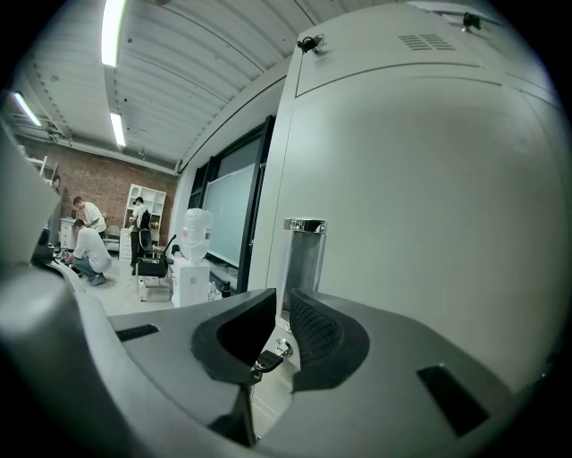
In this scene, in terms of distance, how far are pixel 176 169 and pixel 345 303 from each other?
4530 millimetres

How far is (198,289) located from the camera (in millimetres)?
1036

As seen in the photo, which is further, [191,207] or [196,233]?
[191,207]

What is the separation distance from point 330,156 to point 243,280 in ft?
4.42

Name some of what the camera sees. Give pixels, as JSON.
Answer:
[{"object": "distance", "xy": [90, 247]}, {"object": "lock", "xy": [283, 348]}]

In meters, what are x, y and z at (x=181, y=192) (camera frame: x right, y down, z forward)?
(-2.541, -0.761, 2.860)

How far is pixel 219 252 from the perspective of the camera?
1785 millimetres

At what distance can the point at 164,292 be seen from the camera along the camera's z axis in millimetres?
1717

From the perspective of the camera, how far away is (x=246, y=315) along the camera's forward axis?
0.07 m

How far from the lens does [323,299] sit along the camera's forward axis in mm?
85

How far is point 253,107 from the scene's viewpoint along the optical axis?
134.1cm

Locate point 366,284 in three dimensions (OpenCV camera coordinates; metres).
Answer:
(0.057, 0.042, 0.080)

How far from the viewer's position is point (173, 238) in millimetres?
1793

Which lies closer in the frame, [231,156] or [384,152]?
[384,152]

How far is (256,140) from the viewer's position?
1.77 m

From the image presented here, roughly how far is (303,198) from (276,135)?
0.356 ft

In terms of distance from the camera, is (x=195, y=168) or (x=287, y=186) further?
(x=195, y=168)

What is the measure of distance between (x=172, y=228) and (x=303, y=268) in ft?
12.63
